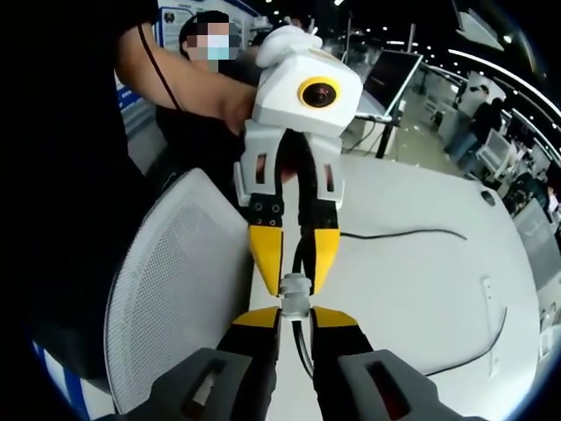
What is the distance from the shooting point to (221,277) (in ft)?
0.97

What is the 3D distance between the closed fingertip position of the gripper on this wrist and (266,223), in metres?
0.06

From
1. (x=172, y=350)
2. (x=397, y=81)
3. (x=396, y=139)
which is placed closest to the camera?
(x=172, y=350)

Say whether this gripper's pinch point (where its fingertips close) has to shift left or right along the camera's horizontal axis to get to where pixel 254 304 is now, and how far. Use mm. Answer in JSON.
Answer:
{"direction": "left", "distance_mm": 60}

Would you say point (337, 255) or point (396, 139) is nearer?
point (337, 255)

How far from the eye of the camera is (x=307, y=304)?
110 millimetres

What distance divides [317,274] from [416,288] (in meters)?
0.29

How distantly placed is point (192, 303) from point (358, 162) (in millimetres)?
555

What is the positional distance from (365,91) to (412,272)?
2.204ft

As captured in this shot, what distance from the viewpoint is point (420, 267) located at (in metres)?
0.31

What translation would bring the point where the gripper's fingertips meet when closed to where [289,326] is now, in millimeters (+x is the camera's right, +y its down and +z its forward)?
(-3, 109, 128)

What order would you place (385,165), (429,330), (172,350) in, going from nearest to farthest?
1. (172,350)
2. (429,330)
3. (385,165)

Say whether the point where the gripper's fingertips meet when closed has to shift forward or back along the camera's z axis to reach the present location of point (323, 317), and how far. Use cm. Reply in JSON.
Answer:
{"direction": "back", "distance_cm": 3.4}

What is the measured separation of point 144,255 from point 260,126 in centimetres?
20.8

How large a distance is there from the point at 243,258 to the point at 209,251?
0.233 feet

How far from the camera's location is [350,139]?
2090 millimetres

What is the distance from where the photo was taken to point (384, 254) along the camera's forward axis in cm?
33.4

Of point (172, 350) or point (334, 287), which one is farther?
point (334, 287)

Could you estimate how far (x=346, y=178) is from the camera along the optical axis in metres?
0.48

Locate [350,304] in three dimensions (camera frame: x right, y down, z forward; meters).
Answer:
(0.102, 0.147, 0.275)

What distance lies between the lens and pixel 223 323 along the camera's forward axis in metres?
0.26

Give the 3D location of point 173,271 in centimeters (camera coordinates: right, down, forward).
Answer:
(-16.4, 7.8, 22.0)

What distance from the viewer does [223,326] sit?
0.833 ft

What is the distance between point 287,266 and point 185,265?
175 millimetres

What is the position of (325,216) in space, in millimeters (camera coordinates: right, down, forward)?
(28, -1, 141)

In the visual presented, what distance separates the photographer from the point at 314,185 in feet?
0.47
